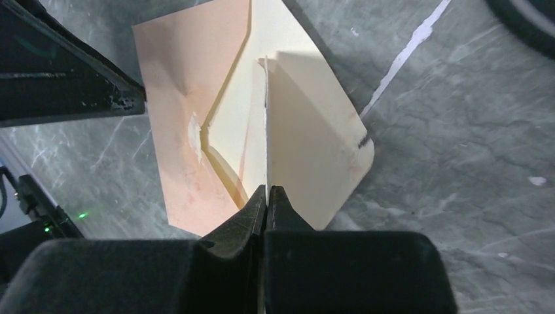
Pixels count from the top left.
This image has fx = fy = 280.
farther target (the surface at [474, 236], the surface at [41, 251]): the surface at [474, 236]
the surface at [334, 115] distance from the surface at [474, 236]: 8.3 centimetres
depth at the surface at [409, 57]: 12.0 centimetres
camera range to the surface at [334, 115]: 14.1 centimetres
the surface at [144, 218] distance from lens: 27.0 centimetres
